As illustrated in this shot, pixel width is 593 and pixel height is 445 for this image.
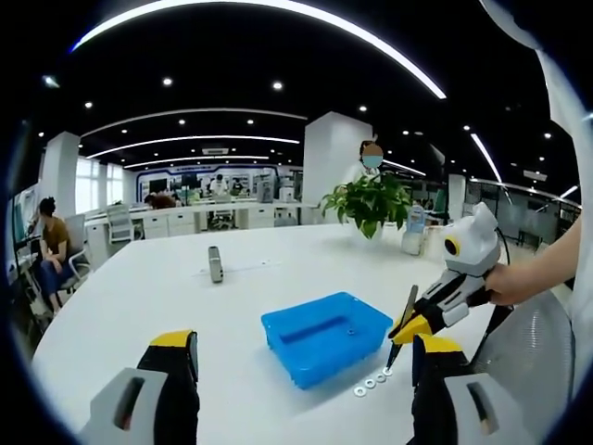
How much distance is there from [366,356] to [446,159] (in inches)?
83.51

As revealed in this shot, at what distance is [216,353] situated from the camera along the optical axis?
237mm

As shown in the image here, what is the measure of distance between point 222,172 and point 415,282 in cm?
553.2

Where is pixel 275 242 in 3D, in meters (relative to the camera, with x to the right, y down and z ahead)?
(-0.142, 0.011, 0.868)

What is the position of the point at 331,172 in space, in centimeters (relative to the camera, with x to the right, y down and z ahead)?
(37.2, -105.0, 291.7)

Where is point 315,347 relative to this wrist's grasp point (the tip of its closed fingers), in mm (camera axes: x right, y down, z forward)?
(9, 107, 154)

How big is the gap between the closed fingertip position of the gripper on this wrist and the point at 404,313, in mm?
148

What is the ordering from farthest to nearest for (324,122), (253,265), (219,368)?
(324,122), (253,265), (219,368)

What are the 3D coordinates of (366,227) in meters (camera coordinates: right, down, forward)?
(0.227, -0.048, 0.730)

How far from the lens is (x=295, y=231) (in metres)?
1.10

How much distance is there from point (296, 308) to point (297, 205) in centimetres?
279.6

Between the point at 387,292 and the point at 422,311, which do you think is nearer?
the point at 422,311

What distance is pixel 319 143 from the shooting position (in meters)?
3.11

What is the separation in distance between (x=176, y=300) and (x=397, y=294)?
20.65 inches

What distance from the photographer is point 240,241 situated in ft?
2.82

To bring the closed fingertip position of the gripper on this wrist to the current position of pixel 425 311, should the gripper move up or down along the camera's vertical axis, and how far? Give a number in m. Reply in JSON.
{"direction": "down", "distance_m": 0.025}

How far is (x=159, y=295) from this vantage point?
0.36 metres

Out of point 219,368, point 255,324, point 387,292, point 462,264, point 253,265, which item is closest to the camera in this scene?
point 462,264

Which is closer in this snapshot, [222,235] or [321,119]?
[222,235]

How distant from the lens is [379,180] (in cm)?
77.1

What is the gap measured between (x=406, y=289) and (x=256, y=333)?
1.250 ft

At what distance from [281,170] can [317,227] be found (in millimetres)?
4522

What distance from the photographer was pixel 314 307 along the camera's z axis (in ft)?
1.02

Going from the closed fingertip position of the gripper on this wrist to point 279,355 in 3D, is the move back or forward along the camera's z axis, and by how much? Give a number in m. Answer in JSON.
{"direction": "forward", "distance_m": 0.108}

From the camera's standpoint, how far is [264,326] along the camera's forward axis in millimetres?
247

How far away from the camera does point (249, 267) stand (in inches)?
22.56

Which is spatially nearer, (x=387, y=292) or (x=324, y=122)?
(x=387, y=292)
